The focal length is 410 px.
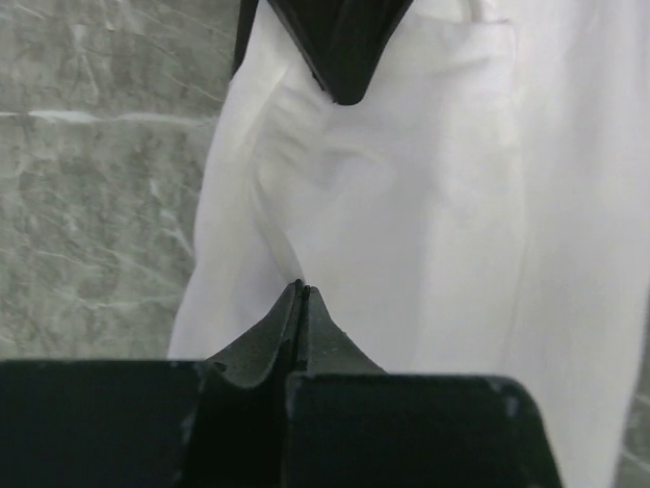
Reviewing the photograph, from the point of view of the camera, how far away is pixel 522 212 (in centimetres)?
18.2

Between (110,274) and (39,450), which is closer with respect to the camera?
(39,450)

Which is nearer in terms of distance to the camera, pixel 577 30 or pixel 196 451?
pixel 196 451

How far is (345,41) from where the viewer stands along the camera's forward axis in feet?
0.490

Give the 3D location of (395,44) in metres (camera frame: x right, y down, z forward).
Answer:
(0.031, -0.089, 0.181)

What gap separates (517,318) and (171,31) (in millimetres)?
209

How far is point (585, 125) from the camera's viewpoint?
0.585 feet

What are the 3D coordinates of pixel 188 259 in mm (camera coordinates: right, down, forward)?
(-66, 8, 198)

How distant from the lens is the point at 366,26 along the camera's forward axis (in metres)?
0.148

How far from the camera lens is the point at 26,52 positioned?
0.623 ft

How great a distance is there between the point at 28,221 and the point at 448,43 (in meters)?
0.215

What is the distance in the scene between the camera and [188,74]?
7.54 inches

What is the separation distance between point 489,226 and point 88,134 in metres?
0.193

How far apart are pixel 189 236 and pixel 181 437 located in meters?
0.175

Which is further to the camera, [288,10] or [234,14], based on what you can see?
[234,14]

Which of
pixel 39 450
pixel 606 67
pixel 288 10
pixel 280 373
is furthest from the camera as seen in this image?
pixel 606 67

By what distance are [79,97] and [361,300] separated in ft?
0.541

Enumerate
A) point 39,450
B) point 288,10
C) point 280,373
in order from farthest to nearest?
1. point 288,10
2. point 280,373
3. point 39,450

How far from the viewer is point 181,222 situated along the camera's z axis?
196 mm

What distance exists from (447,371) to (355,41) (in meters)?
0.147

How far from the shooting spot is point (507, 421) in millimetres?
31

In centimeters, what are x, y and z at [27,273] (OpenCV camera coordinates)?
(-14.7, 1.4, 19.7)

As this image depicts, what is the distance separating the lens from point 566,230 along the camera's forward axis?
0.595ft
